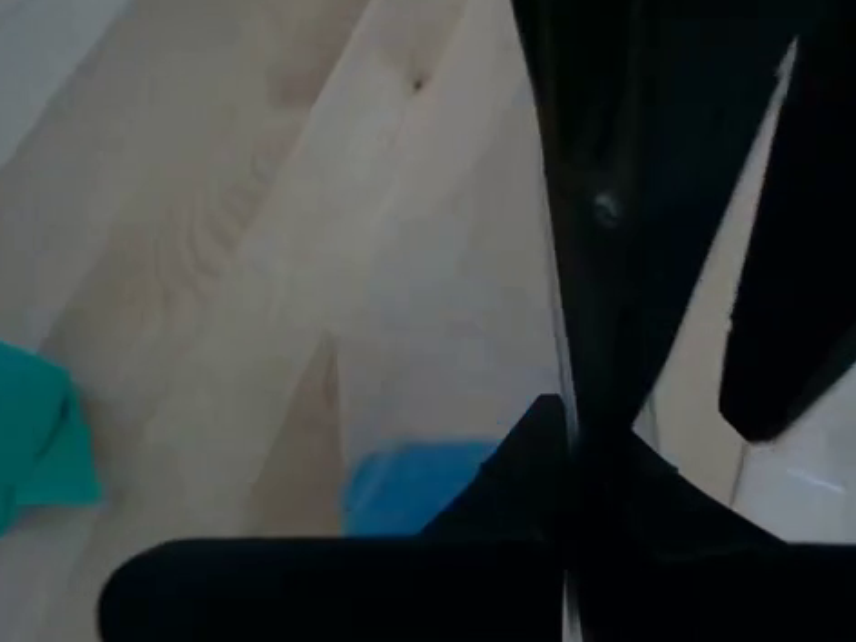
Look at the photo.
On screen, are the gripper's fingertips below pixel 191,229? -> Yes
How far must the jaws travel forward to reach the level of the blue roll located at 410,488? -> About 4 inches
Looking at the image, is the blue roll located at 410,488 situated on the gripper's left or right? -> Left
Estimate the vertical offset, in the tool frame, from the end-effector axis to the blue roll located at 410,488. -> 4 inches down
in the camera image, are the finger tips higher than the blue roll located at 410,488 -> Yes
